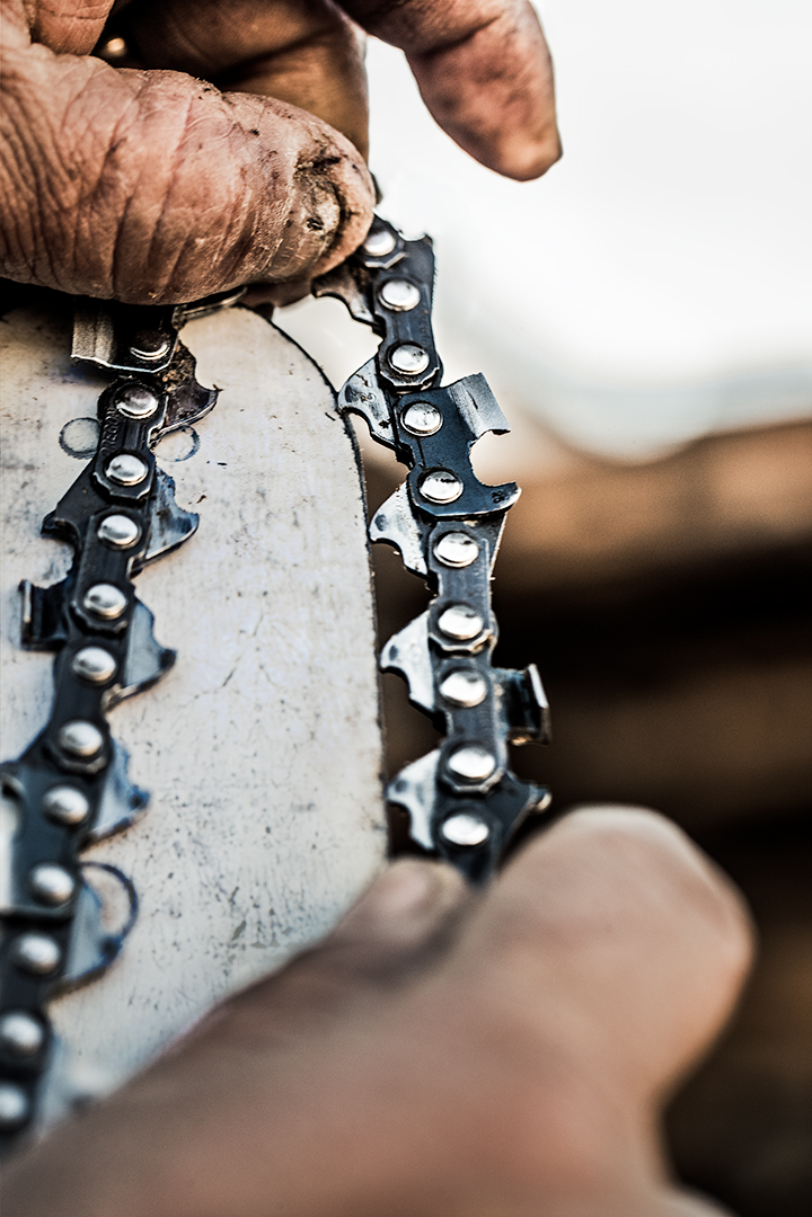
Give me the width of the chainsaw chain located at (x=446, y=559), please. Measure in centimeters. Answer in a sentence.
The real width of the chainsaw chain located at (x=446, y=559) is roughly 1.2 cm.
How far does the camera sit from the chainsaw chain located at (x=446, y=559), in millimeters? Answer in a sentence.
The camera is separated from the chainsaw chain located at (x=446, y=559) by 220 mm.
